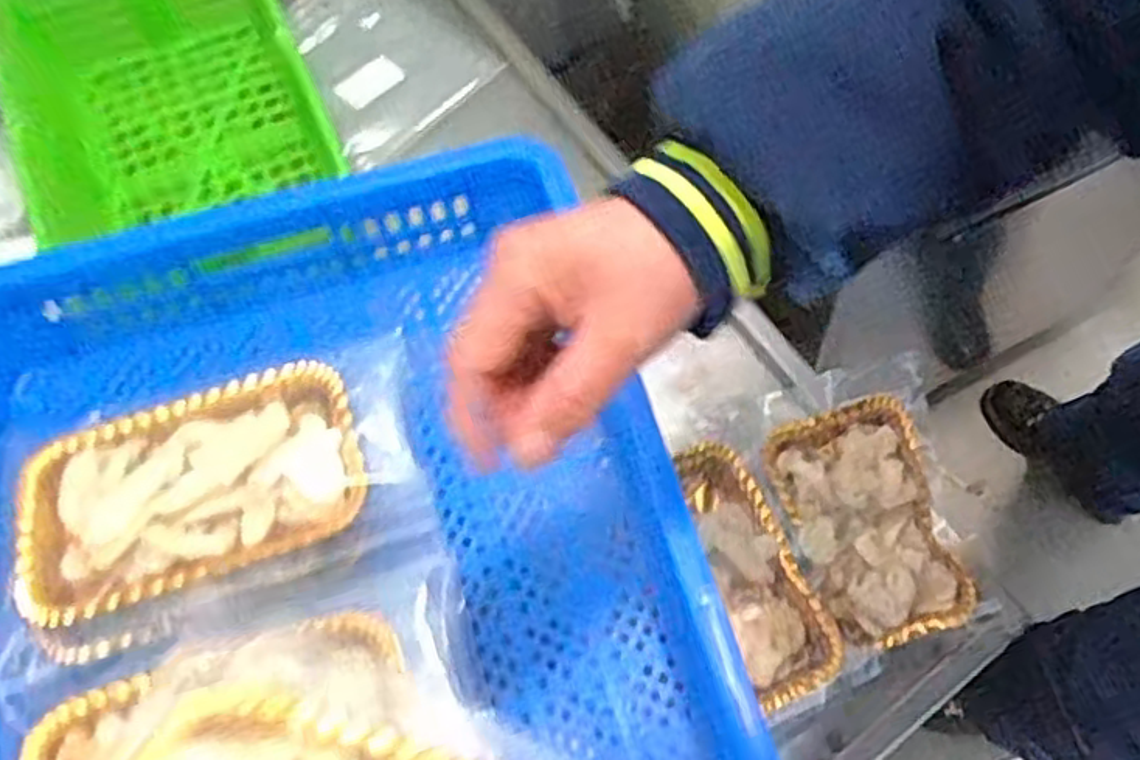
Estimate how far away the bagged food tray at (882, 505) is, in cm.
71.4
